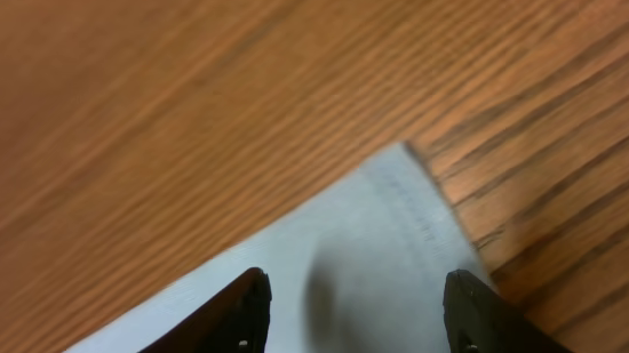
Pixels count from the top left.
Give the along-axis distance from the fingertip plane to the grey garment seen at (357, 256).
0.021 m.
